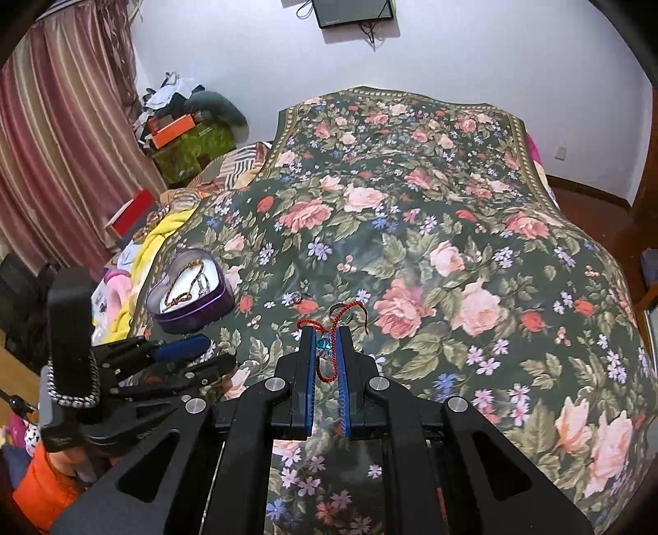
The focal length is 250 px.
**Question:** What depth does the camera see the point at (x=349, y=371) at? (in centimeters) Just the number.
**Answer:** 8.6

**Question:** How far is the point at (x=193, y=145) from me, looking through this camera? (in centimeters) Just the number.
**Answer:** 130.0

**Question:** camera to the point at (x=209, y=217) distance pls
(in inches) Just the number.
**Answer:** 14.8

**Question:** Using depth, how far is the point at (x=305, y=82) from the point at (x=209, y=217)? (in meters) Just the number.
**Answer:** 1.346

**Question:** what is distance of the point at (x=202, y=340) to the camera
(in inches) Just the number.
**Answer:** 8.6

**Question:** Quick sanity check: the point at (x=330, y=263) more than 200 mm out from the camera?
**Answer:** yes

